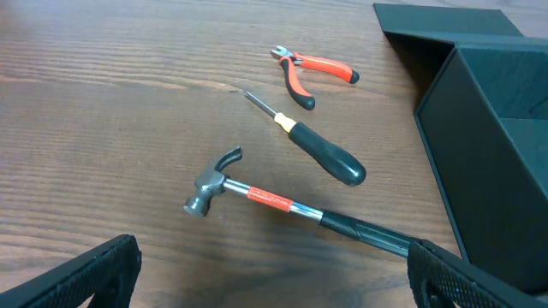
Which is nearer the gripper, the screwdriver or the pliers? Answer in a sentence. Closest is the screwdriver.
